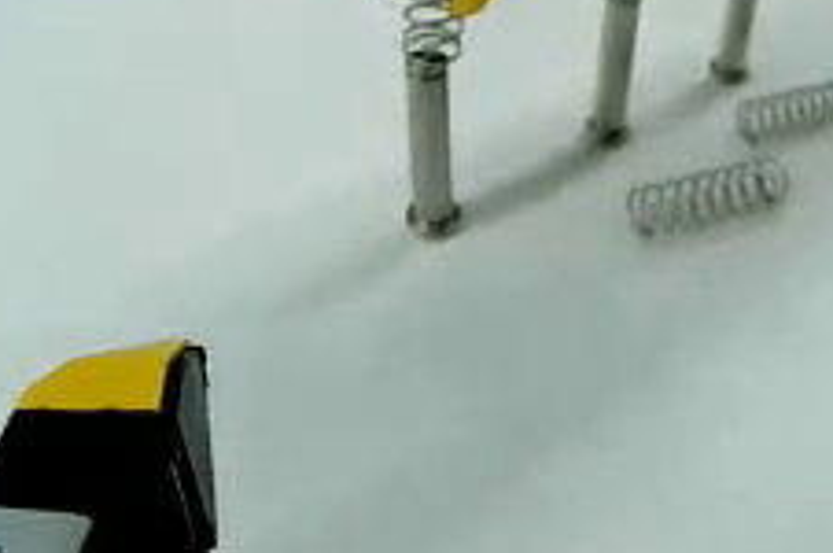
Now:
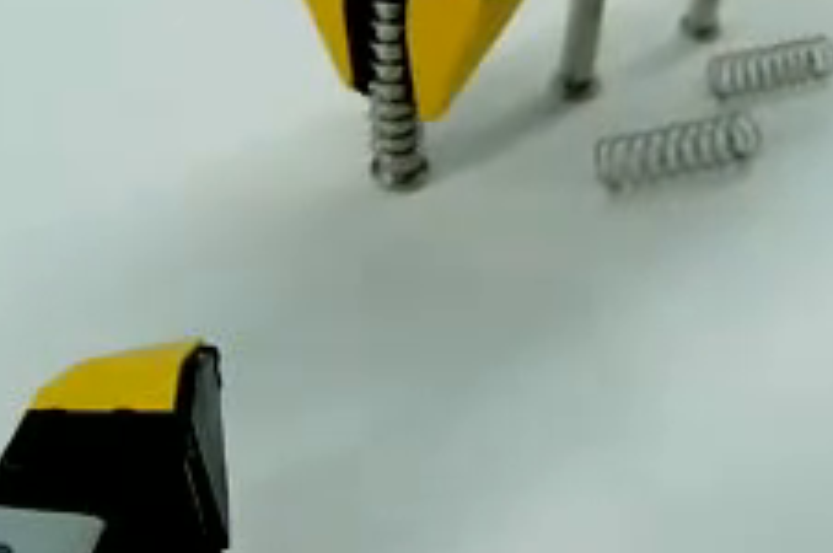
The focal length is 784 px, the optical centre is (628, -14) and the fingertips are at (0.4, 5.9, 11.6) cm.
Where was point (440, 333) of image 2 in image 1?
[473, 378]
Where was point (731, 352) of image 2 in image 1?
[760, 390]
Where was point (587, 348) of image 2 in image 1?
[617, 389]
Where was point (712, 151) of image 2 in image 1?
[742, 195]
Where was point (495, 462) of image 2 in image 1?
[526, 500]
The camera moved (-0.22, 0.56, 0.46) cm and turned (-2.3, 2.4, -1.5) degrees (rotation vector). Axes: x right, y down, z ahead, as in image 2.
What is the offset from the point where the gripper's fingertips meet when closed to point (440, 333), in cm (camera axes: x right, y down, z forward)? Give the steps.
In image 1: (473, 378)
Lens distortion: too large to triangulate
Depth by eye ≈ 17.3 cm
Right of the camera ≈ -4.5 cm
Down from the camera ≈ 8.4 cm
Offset = (right, down, depth) − fingertips = (-4.5, 8.4, 17.3) − (0.4, 5.9, 11.6) = (-4.9, 2.5, 5.7) cm
Between the fingers? no
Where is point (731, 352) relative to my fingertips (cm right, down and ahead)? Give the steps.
In image 1: (760, 390)
Lens distortion: too large to triangulate
Depth by eye ≈ 18.1 cm
Right of the camera ≈ 2.6 cm
Down from the camera ≈ 9.2 cm
Offset = (right, down, depth) − fingertips = (2.6, 9.2, 18.1) − (0.4, 5.9, 11.6) = (2.2, 3.3, 6.5) cm
Between the fingers? no
